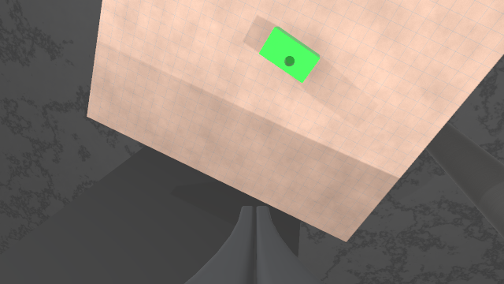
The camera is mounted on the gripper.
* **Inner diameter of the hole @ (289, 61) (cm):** 1.4
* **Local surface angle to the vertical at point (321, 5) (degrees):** 90
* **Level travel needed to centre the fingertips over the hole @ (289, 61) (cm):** 1.6
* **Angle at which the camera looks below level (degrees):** 63
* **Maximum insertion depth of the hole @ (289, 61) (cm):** 2.7
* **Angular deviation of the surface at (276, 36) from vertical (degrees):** 90
